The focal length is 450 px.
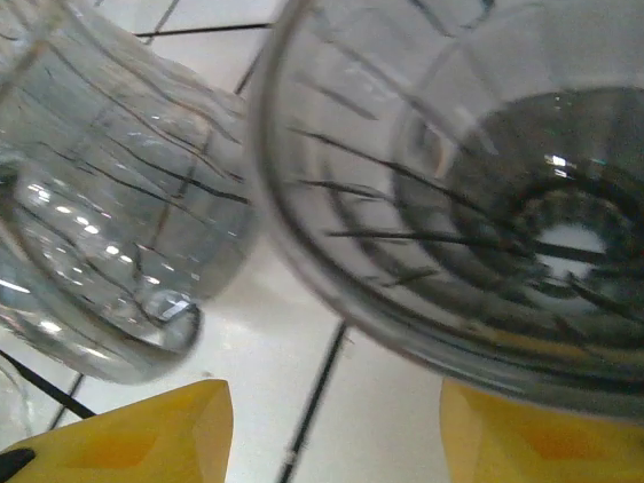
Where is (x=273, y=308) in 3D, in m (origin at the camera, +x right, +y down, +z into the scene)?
(-0.017, 0.023, 0.156)

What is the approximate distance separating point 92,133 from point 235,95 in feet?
0.375

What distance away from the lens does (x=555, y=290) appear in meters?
0.118

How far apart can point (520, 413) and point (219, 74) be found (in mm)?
216

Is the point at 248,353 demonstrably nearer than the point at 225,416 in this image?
No

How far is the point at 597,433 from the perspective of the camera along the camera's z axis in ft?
0.218

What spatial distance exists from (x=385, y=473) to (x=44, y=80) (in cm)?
12.9

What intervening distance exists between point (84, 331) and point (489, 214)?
111 mm

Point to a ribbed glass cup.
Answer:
(85, 219)

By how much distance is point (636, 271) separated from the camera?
0.369 feet

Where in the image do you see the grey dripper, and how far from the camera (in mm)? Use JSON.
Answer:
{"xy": [508, 208], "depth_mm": 133}

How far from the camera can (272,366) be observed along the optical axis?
146mm

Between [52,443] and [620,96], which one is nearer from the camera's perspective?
[52,443]

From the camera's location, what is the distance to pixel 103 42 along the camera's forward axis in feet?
0.392

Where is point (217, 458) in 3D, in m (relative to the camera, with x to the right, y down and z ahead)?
(-0.019, 0.040, 0.083)

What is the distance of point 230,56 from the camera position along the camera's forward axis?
237 mm

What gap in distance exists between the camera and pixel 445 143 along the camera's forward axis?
0.474 feet

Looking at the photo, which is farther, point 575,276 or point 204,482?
point 575,276

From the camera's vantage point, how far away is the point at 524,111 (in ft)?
0.461
